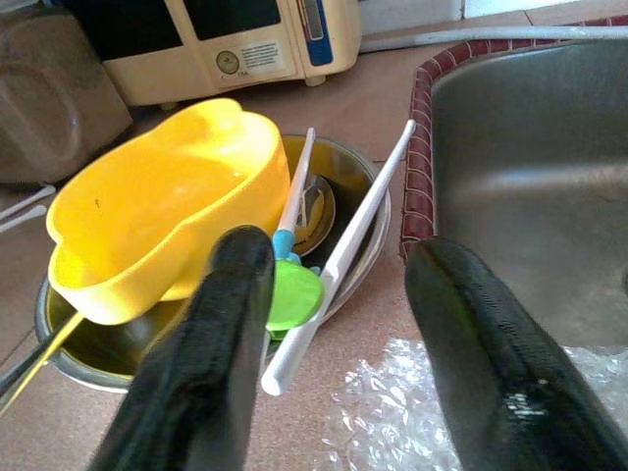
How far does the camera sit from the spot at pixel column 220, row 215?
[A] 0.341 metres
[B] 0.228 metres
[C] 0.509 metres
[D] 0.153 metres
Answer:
D
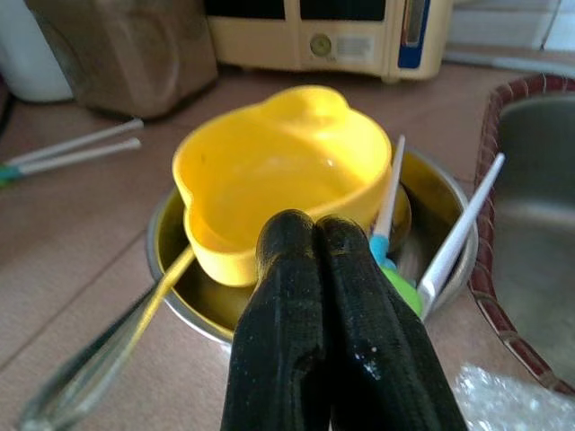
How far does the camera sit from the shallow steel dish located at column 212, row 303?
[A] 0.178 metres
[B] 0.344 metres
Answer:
A
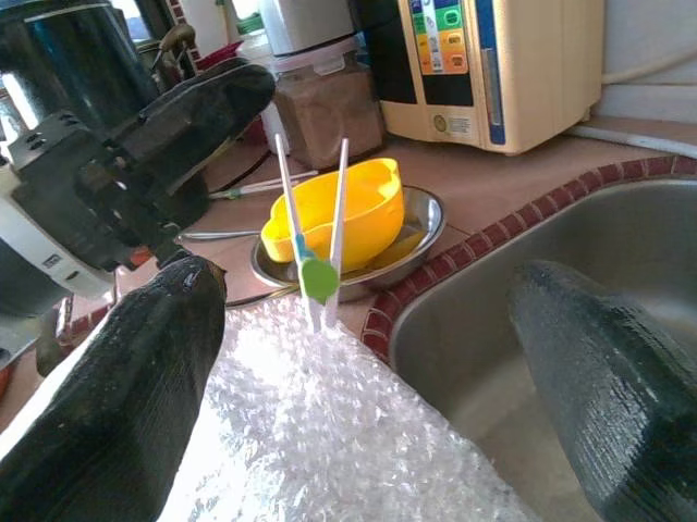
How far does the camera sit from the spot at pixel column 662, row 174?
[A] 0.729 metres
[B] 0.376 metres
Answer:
B
